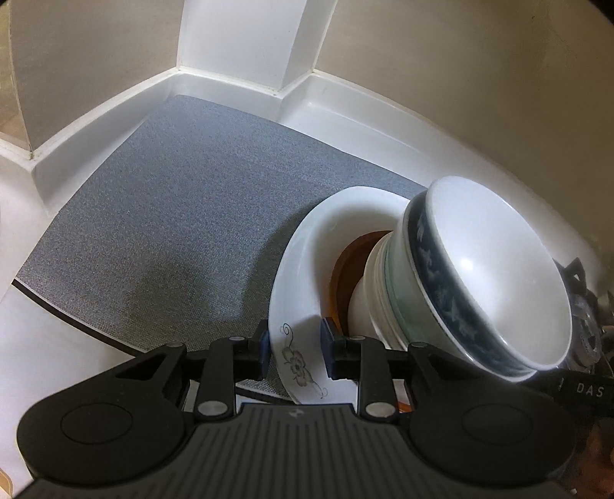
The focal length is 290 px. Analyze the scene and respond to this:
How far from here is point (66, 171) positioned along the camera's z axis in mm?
191

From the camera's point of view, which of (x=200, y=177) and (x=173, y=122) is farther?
(x=173, y=122)

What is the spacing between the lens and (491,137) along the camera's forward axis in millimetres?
370

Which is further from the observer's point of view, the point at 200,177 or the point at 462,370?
the point at 200,177

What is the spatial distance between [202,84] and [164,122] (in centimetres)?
8.0

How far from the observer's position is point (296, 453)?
0.05m

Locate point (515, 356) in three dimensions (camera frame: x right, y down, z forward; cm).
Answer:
(8.5, 3.9, 8.4)

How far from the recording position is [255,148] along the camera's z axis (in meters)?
0.28

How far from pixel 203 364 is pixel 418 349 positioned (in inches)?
2.89

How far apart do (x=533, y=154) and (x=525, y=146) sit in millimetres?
23

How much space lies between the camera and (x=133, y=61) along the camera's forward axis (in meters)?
0.21

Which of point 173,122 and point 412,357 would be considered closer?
point 412,357

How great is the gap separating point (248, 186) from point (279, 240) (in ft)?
0.21

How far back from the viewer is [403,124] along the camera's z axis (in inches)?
15.79

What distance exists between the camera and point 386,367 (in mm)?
80

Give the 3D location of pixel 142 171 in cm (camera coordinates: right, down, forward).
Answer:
(-14.3, -7.9, 22.5)

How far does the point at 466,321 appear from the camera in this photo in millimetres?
91

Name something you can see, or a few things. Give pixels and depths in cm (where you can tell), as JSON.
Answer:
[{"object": "grey mat", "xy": [173, 215], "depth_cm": 21.3}, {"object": "flowered plate", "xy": [292, 303]}, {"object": "white counter", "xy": [345, 115], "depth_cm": 41.7}]
